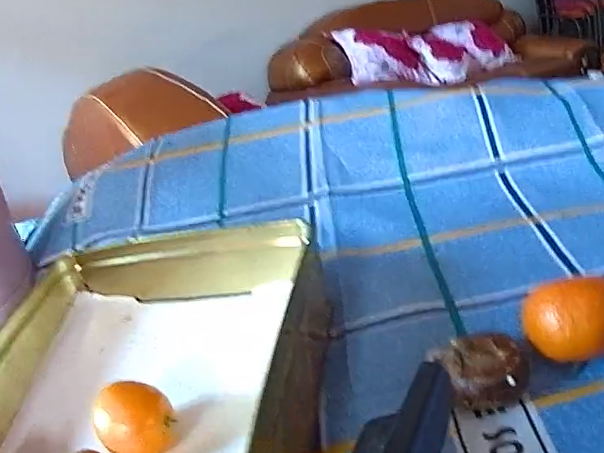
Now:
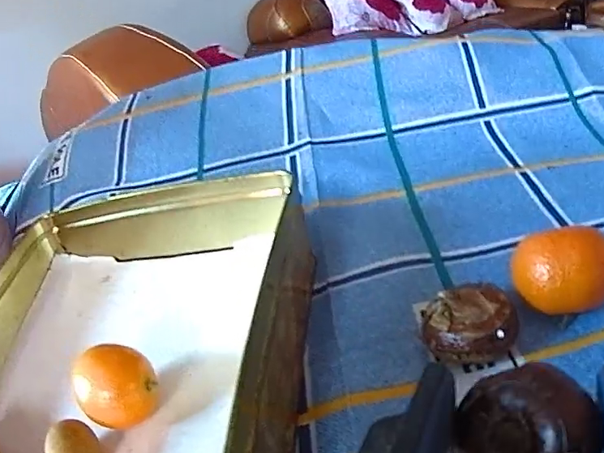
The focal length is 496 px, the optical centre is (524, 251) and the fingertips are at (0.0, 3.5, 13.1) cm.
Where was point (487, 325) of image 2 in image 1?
[497, 372]
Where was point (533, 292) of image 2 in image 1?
[542, 339]
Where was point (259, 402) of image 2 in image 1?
[274, 442]
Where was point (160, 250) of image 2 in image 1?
[181, 292]
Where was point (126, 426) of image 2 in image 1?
out of view
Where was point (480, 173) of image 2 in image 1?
[495, 224]
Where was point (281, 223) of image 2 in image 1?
[299, 271]
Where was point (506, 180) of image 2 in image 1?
[520, 230]
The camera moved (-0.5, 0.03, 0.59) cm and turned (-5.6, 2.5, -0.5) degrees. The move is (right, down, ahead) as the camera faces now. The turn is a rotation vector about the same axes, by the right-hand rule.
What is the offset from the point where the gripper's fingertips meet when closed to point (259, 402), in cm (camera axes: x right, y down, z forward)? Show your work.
Same point in image 1: (274, 442)
Lens distortion: too large to triangulate
Depth: about 13.7 cm
Right of the camera: about -8.4 cm
Down from the camera: about 4.8 cm
Offset = (right, down, depth) - fingertips = (-8.4, 4.8, 13.7) - (0.0, 3.5, 13.1) = (-8.4, 1.3, 0.6) cm
Between the fingers? no
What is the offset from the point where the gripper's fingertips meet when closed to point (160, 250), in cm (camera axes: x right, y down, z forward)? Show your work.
Same point in image 1: (181, 292)
Lens distortion: too large to triangulate
Depth: about 23.8 cm
Right of the camera: about -21.7 cm
Down from the camera: about -0.1 cm
Offset = (right, down, depth) - fingertips = (-21.7, -0.1, 23.8) - (0.0, 3.5, 13.1) = (-21.7, -3.6, 10.7) cm
Between the fingers? no
